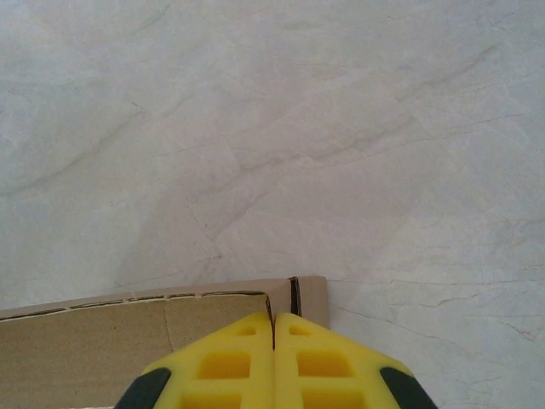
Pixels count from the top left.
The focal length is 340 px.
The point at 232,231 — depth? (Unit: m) Depth: 0.289 meters.
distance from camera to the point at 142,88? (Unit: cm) Close to 36.8 centimeters.
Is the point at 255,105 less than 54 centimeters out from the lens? Yes.
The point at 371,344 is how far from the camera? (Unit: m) 0.236 meters or so.
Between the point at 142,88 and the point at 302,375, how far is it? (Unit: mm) Best guess: 370 millimeters.
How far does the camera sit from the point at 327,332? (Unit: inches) That's 3.1 inches.
